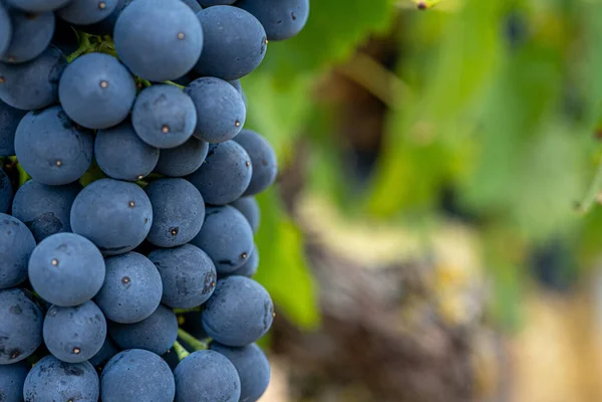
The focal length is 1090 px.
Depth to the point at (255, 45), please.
About 194 millimeters from the camera.
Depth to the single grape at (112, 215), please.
About 188 millimeters from the camera.
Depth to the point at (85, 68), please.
About 184 millimeters from the camera.
